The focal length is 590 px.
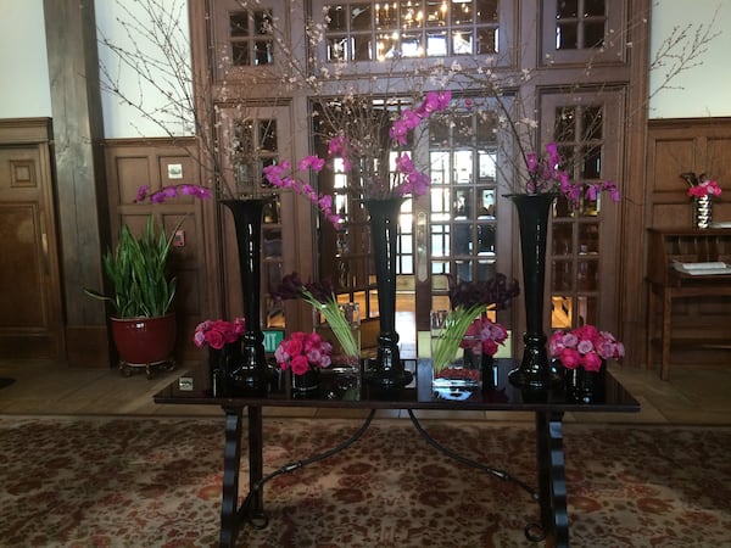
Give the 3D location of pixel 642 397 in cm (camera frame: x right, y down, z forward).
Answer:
(171, 76, 365)

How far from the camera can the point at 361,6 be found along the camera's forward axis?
14.0 feet

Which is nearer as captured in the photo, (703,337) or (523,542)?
(523,542)

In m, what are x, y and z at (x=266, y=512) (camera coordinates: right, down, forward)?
(-0.40, 0.96, 2.39)

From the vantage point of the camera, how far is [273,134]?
4418mm

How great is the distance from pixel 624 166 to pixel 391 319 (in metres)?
2.86

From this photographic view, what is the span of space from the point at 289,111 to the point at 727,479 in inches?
138

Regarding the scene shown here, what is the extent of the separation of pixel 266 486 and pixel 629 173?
321 centimetres

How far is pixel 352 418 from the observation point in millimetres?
3406

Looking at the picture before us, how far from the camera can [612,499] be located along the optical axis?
2.43 metres

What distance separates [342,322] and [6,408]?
107 inches

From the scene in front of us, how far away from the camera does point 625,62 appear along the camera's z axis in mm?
4062

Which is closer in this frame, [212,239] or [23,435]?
[23,435]

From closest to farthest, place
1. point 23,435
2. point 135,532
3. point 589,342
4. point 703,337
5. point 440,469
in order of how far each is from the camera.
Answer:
point 589,342 < point 135,532 < point 440,469 < point 23,435 < point 703,337

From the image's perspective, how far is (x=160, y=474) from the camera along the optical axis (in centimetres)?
274

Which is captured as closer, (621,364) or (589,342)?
(589,342)

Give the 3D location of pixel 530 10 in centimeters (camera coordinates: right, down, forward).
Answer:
(113, -181, 406)

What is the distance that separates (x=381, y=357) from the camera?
2109 millimetres

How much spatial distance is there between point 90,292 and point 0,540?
2.37m

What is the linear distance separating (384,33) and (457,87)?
2.15 feet

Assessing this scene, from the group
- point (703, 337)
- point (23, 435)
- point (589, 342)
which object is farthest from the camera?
point (703, 337)

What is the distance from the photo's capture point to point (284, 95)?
4320 millimetres

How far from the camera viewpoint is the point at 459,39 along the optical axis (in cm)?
420
